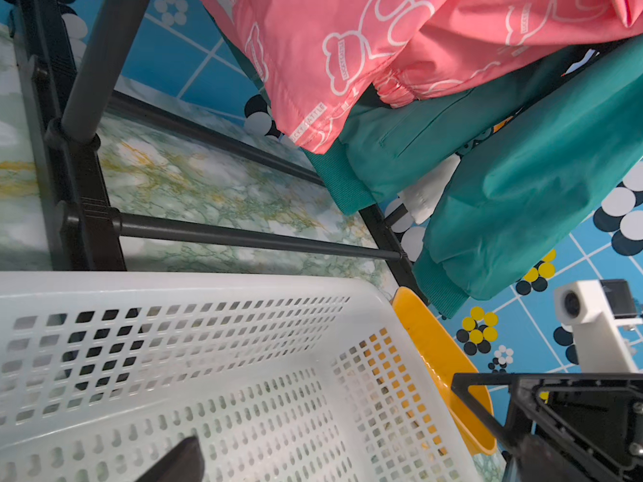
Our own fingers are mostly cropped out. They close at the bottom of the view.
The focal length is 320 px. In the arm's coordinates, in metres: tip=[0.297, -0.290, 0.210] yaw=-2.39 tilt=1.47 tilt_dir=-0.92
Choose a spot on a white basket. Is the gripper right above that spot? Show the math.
White basket: pixel (48, 377)
Spot straight below the gripper: below the image
Gap right in the image ≈ -0.082 m
Gap up in the image ≈ 0.059 m
Image right, in the arm's axes = (cos(yaw), sin(yaw)) = (cos(-2.39), sin(-2.39)) = (-0.731, -0.683)
Image up, in the arm's axes = (-sin(yaw), cos(yaw)) = (0.683, -0.731)
Move = gap right * image right + gap up * image up = -0.082 * (-0.731, -0.683) + 0.059 * (0.683, -0.731) = (0.100, 0.013) m
Goal = tip + move = (0.297, -0.290) + (0.100, 0.013) = (0.397, -0.277) m
Length of the move = sqrt(0.100^2 + 0.013^2) = 0.101 m
Lined up (within 0.02 m)? 0.101 >= 0.02, so no
